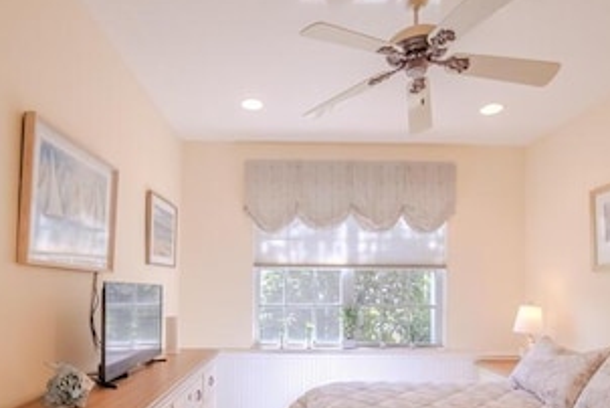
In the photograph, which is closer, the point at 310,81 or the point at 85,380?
the point at 85,380

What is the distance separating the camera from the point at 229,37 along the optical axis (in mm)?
2608

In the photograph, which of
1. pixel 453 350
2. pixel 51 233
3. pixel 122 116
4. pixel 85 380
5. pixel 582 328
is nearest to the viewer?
pixel 85 380

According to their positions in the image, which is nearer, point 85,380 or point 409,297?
point 85,380

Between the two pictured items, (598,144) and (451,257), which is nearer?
(598,144)

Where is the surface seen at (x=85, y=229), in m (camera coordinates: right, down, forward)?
(-1.03, 0.14, 2.13)

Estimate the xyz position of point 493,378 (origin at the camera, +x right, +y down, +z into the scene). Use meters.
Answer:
(1.51, 1.41, 3.42)

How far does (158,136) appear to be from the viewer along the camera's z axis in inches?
140

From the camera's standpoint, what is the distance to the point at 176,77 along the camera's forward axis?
3069 millimetres

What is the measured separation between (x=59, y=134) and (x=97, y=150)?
48 cm

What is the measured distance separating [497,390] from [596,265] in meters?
1.31

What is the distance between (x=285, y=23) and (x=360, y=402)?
1.99 m

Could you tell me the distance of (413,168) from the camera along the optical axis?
4258mm

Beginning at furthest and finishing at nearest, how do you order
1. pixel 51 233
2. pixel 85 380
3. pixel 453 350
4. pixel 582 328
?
pixel 453 350 → pixel 582 328 → pixel 51 233 → pixel 85 380

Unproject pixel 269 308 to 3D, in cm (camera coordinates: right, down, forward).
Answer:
(-33, 102, 414)

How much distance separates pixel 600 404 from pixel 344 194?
260 centimetres

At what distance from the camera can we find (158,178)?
3.50 meters

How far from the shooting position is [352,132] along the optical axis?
13.2 feet

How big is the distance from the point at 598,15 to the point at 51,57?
2530 mm

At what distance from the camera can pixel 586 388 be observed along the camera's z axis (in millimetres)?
2140

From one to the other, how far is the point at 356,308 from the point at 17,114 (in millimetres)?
3123

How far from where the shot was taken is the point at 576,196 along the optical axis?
3.60 metres

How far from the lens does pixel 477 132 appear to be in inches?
160
